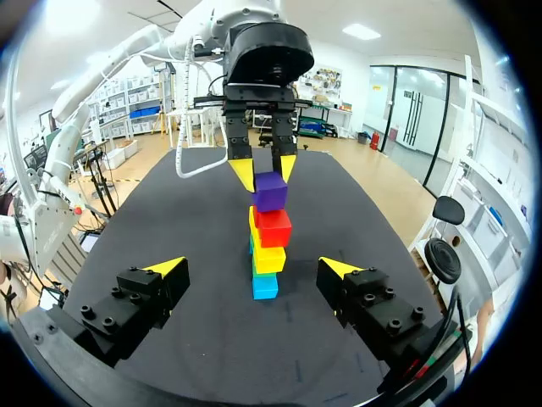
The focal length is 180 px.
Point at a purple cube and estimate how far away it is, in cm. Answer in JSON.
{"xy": [272, 188], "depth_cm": 17.5}
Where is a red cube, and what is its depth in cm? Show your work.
Location: (273, 225)
Opposite edges: (272, 211), (273, 247)
Apparent size = sqrt((273 - 272)^2 + (247 - 211)^2) = 36 px
Actual size ≈ 3.9 cm
Depth = focal length * actual size / apparent size = 180 * 3.9 / 36 = 19.5 cm
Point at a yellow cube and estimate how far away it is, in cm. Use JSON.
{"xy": [269, 259], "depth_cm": 18.2}
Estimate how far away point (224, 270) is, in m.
0.259
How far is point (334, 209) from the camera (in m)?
0.403
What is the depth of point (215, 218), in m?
0.356
